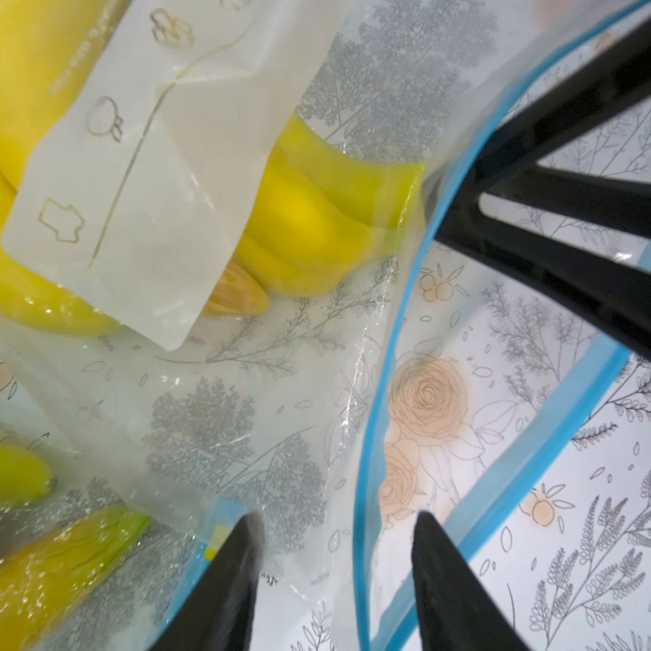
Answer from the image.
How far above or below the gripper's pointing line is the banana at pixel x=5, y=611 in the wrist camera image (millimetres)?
down: 47
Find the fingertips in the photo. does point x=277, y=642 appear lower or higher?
lower
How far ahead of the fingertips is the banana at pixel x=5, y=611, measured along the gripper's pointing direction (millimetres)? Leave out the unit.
6
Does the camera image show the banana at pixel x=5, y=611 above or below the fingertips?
below
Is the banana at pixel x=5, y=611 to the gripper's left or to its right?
left
